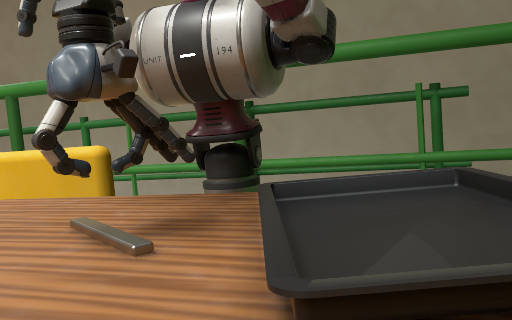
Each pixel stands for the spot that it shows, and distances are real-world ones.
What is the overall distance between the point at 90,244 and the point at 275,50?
60.7 centimetres

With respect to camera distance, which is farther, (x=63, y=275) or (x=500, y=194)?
(x=500, y=194)

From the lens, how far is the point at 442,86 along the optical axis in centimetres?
522.6

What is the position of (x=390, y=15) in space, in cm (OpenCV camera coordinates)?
(150.6, -161.8, 532.1)

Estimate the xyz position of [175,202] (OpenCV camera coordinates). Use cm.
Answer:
(-13.2, 7.0, 78.2)

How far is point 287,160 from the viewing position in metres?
3.214

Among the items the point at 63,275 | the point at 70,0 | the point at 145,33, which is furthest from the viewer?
the point at 145,33

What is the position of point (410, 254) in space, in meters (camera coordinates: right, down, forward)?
(0.128, 0.078, 0.392)

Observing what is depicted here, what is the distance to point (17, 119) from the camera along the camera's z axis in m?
3.947

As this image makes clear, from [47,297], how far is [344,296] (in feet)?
0.782

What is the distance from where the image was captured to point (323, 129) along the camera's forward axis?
224.65 inches

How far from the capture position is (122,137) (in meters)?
6.636

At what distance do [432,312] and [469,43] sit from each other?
283.9cm

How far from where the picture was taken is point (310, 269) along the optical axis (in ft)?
1.232

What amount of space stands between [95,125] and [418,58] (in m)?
3.506

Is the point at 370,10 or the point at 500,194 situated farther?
the point at 370,10

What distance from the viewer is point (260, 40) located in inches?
37.86

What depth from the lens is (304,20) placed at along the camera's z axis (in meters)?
0.917

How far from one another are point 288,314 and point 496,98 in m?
5.453

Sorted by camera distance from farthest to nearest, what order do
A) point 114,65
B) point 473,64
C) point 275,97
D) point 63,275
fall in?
1. point 275,97
2. point 473,64
3. point 114,65
4. point 63,275

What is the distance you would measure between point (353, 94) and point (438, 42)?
9.005 feet

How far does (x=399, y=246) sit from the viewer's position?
417 mm

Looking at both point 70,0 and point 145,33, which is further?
point 145,33
